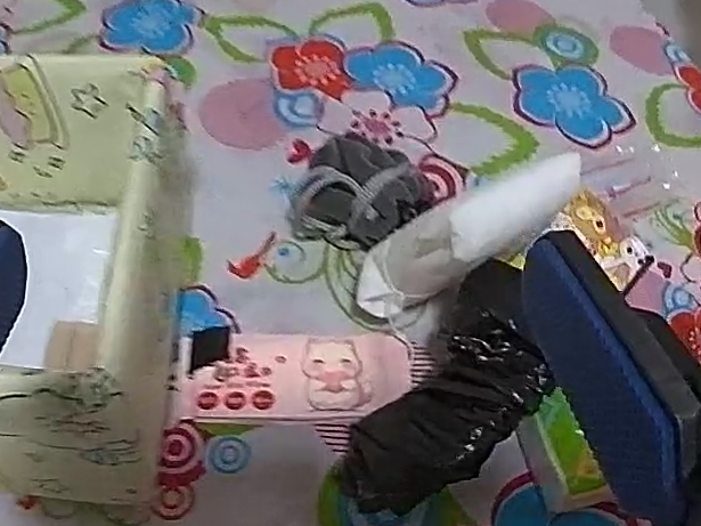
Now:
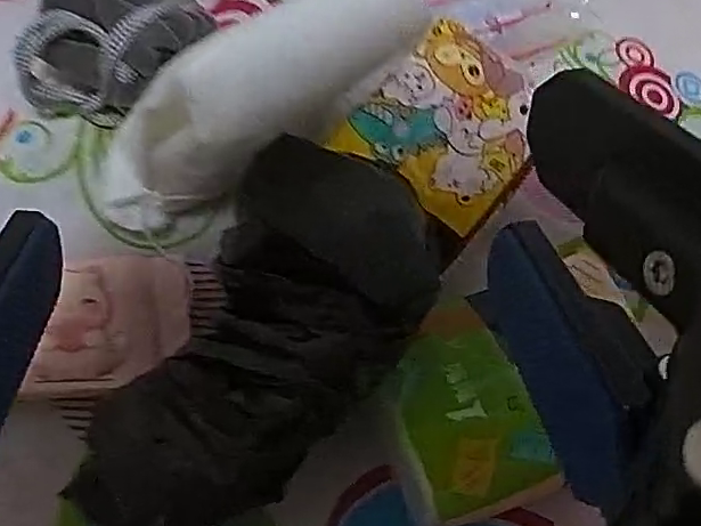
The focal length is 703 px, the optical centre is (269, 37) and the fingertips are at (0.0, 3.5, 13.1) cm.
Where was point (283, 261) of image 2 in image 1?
[489, 331]
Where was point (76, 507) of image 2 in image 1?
[337, 488]
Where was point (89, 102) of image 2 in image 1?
[335, 231]
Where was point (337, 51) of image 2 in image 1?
[534, 207]
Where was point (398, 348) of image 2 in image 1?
[550, 387]
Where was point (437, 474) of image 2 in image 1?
[568, 469]
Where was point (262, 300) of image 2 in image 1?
[474, 355]
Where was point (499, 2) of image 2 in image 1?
[615, 176]
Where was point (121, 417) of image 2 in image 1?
[375, 429]
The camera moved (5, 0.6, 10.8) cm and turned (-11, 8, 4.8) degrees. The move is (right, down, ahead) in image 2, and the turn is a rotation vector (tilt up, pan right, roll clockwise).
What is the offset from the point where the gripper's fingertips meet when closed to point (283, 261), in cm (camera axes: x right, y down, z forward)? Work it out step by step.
In image 1: (489, 331)
Lens distortion: too large to triangulate
Depth ≈ 15.0 cm
Right of the camera ≈ 0.3 cm
Down from the camera ≈ 5.0 cm
Offset = (right, down, depth) - fingertips = (0.3, 5.0, 15.0) - (0.0, 3.5, 13.1) = (0.3, 1.5, 1.9) cm
Would closing now pinch that exact spot? no
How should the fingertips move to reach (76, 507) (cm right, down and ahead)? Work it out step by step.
In image 1: (337, 488)
Lens distortion: significant, but it mostly cancels in the depth
Without the rotation = (337, 488) rotated by (11, -8, -4.8) degrees = (265, 312)
Parallax in y = 312 - 507 = -195 px
Pixels from centre = 312 - 37 = 275 px
Depth = (focal length · move down - pixels from centre · move ahead) / parallax = (703 · 0.6 - 275 · 10.8) / (-195) = (421.8 - 2970) / (-195) = -2548.2 / (-195) = 13.1 cm
Right of the camera ≈ -4.4 cm
Down from the camera ≈ 10.8 cm
Offset = (right, down, depth) - fingertips = (-4.4, 10.8, 13.1) - (0.0, 3.5, 13.1) = (-4.4, 7.3, 0.0) cm
Would closing now pinch that exact spot? no
